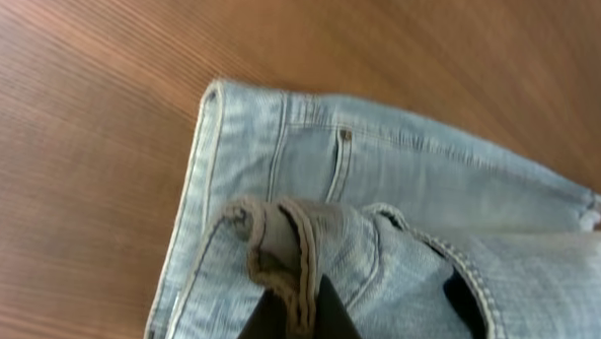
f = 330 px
Q: What's the 3D distance point (201, 93) to point (231, 62)?
A: 26 millimeters
Q: Point (377, 170) is how far from the camera?
A: 240 millimeters
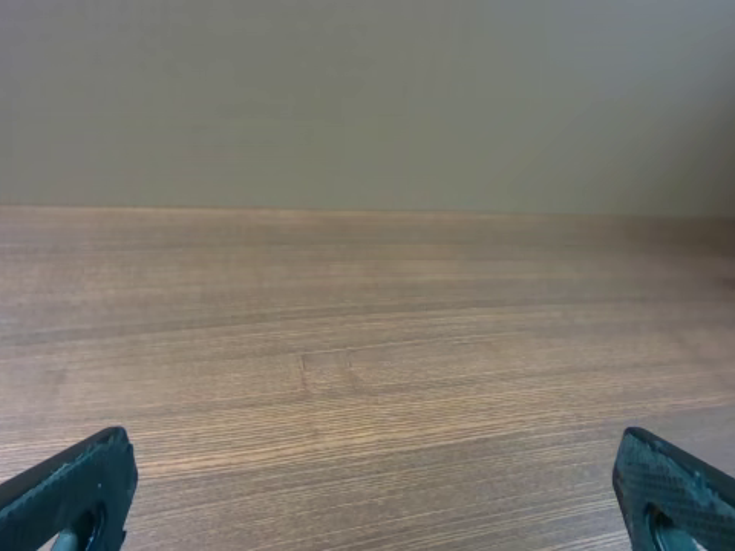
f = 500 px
Q: What's the 3D distance point (198, 403) to point (653, 77)?
A: 674 millimeters
Q: Point (568, 309) is how far from the camera?
A: 499 millimeters
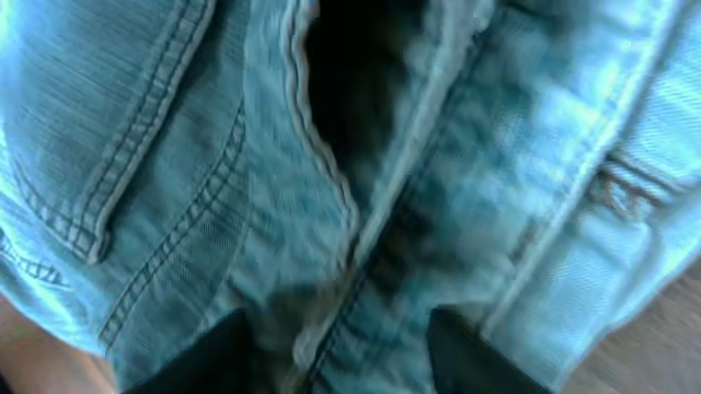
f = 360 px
Q: What's the 3D distance point (696, 281) to point (204, 366)?
A: 122 millimeters
Q: Point (696, 281) is how far from the camera?
A: 94 millimeters
